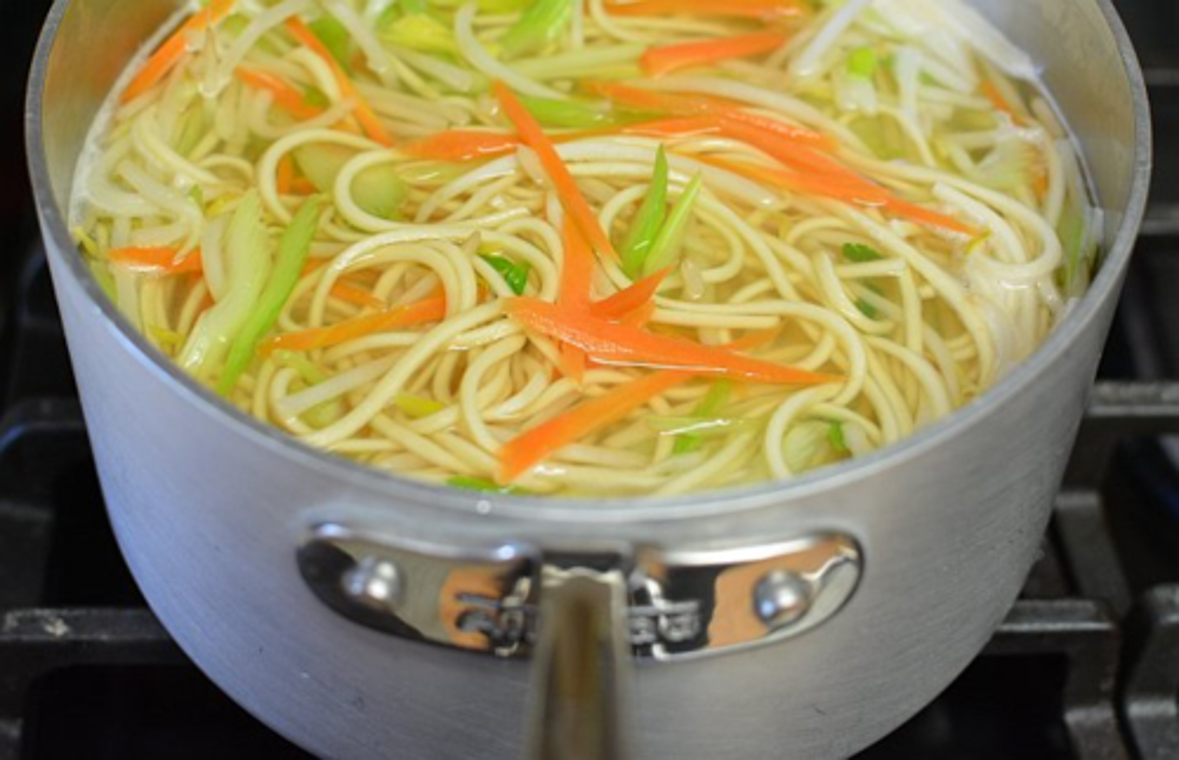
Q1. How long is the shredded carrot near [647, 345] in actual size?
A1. about 6.0cm

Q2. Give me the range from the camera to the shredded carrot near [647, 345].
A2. about 45.1cm

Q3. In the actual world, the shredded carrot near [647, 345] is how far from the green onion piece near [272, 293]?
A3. about 7.0cm

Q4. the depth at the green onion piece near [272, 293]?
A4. about 46.2cm

